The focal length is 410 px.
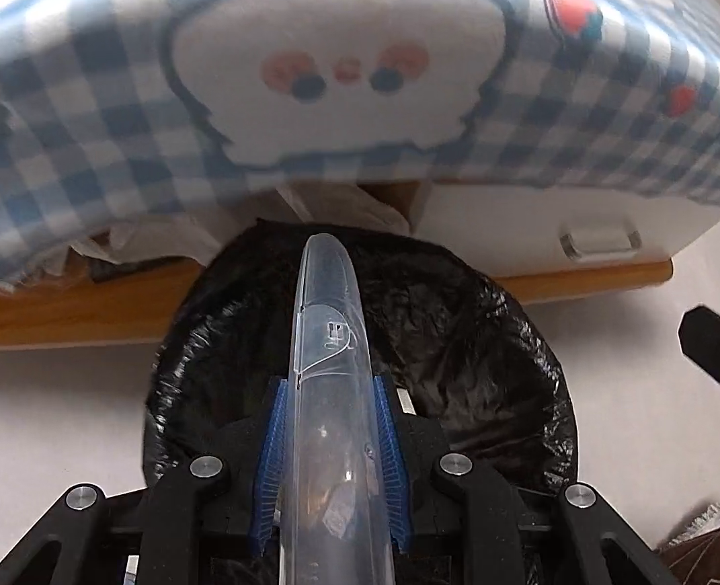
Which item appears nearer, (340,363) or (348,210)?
(340,363)

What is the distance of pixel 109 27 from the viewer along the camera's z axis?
7.8cm

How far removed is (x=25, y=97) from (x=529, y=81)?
0.167m

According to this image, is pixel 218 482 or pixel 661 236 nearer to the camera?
pixel 218 482

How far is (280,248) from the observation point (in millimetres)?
253

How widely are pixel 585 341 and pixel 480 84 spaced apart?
1.831 ft

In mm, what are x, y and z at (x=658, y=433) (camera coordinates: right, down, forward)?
(501, 231, 526)

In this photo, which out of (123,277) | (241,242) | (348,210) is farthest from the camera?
(123,277)

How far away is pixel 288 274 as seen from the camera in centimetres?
25.9

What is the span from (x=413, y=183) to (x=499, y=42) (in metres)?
0.150

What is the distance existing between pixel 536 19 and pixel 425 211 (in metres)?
0.168

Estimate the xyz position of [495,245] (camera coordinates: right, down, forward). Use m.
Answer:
(0.112, -0.038, 0.328)

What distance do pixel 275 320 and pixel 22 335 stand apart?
280 millimetres

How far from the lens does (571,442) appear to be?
0.246 meters

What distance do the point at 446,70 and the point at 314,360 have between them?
101 mm

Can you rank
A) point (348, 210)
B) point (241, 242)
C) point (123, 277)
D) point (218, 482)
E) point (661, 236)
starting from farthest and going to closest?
1. point (661, 236)
2. point (123, 277)
3. point (348, 210)
4. point (241, 242)
5. point (218, 482)

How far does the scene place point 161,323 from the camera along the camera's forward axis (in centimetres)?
33.9

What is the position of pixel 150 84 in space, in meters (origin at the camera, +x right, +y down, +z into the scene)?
(-0.061, -0.063, 0.101)

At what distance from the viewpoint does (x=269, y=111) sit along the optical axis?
12.4 cm

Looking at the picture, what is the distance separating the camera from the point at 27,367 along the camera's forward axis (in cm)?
43.0

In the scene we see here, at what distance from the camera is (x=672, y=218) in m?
0.336

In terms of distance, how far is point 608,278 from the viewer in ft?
1.376

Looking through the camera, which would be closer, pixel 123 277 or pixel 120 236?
pixel 120 236
